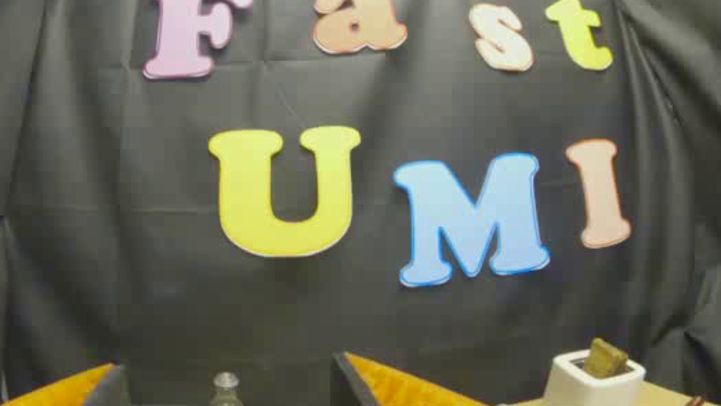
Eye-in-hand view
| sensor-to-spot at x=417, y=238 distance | 1015 mm |
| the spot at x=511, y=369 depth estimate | 983 mm |
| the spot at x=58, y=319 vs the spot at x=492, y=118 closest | the spot at x=58, y=319 |
